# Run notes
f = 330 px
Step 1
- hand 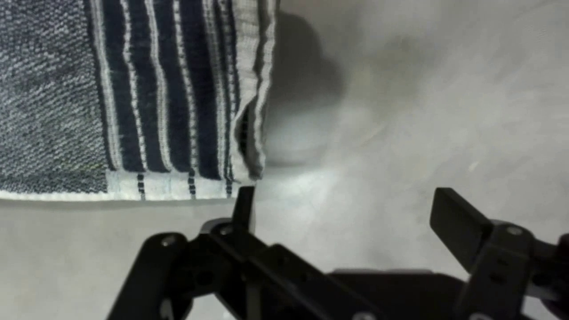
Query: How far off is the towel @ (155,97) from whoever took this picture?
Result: About 20.9cm.
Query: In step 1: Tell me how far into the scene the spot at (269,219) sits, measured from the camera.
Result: About 27.2cm.
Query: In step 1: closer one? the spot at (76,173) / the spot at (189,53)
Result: The spot at (189,53).
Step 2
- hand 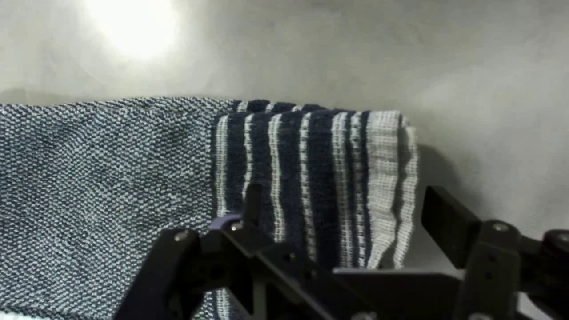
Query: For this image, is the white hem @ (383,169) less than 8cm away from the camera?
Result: No.
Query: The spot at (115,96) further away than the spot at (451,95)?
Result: Yes.
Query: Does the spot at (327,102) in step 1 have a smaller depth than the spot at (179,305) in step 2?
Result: No.
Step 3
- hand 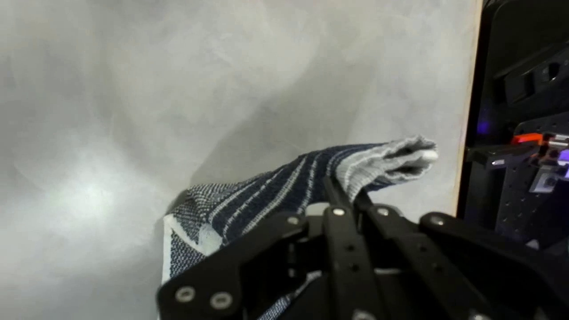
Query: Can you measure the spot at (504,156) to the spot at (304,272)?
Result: About 35.3cm.
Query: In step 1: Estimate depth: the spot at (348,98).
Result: About 24.4cm.
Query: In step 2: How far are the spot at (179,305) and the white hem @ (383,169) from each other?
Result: About 11.0cm.
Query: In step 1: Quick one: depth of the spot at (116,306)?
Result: About 8.1cm.
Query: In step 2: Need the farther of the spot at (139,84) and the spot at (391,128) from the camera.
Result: The spot at (139,84).
